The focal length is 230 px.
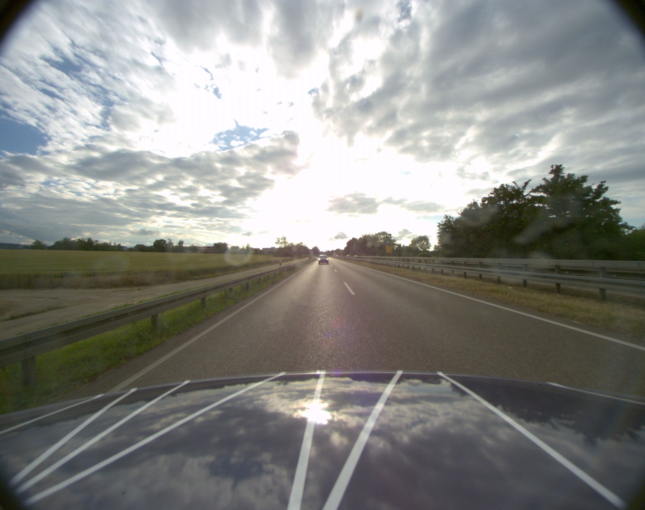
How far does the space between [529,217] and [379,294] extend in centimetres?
2366

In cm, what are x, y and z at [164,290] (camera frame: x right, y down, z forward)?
(-1127, 231, 1601)

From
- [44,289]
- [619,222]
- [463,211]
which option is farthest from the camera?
[463,211]

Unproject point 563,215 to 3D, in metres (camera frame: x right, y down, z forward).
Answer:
(19.43, -3.38, 18.37)

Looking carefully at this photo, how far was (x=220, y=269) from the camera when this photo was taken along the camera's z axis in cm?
2787

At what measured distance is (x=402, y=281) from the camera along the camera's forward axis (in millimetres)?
13086

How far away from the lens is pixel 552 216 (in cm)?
1958

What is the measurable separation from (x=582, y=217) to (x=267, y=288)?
2380 cm

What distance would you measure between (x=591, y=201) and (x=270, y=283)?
83.5ft

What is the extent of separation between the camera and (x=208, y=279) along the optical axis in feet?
74.4

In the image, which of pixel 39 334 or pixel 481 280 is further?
pixel 481 280

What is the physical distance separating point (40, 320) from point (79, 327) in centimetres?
309

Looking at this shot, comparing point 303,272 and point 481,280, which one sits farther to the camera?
point 303,272

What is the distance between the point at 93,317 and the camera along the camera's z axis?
8.87 metres

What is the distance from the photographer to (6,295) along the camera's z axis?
44.9ft

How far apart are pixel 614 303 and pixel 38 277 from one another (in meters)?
30.7

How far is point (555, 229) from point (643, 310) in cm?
1726

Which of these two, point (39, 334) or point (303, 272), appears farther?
point (303, 272)

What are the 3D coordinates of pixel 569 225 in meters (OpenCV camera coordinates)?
(20.20, -2.65, 18.60)

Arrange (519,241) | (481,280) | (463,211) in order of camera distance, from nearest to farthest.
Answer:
(481,280) < (519,241) < (463,211)

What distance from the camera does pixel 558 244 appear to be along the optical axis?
19743 millimetres

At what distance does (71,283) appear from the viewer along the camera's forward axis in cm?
1632

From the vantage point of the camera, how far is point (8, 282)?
15342mm
